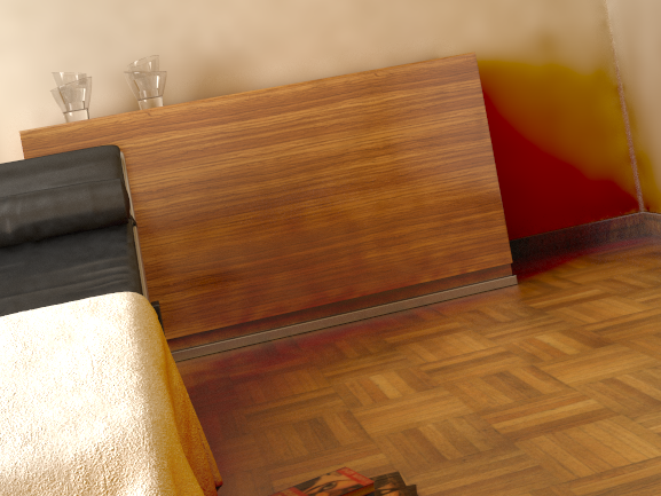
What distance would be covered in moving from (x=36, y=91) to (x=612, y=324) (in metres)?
2.30

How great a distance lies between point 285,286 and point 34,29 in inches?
55.0

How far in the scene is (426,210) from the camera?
12.4 ft

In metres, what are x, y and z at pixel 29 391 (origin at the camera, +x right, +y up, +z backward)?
(-0.48, -0.23, -1.69)

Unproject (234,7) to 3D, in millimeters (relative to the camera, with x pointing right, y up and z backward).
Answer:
(-389, 964, -3996)

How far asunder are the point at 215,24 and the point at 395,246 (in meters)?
1.15

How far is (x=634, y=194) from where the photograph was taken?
4.40 m

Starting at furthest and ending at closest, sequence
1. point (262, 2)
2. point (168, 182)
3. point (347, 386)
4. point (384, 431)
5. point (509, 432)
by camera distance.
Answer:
1. point (262, 2)
2. point (168, 182)
3. point (347, 386)
4. point (384, 431)
5. point (509, 432)

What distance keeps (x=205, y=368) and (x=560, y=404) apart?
142 centimetres

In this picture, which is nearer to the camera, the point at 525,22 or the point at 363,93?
the point at 363,93

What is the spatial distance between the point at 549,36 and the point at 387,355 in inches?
70.5

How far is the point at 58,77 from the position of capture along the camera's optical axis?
3.59 metres

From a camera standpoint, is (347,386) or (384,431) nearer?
(384,431)

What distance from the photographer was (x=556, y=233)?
14.3 feet

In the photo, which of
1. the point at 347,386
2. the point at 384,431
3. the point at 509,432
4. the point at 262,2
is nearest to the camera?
the point at 509,432

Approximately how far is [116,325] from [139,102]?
199cm

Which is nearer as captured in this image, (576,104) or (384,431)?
(384,431)

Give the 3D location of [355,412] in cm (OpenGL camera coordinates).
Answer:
(7, -42, -270)

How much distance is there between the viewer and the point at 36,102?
3.90 m

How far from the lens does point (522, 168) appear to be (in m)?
4.30

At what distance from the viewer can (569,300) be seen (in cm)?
347

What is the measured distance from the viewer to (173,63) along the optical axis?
13.0ft

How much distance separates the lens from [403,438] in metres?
2.44
